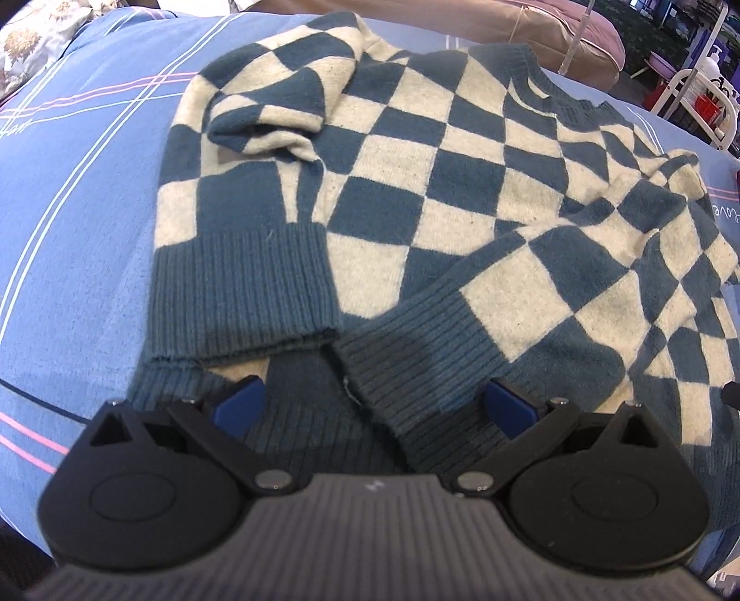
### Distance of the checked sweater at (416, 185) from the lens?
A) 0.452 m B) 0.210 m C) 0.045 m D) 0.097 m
B)

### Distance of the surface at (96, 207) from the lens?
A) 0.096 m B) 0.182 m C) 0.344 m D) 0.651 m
B)

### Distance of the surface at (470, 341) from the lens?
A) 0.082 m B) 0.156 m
B)

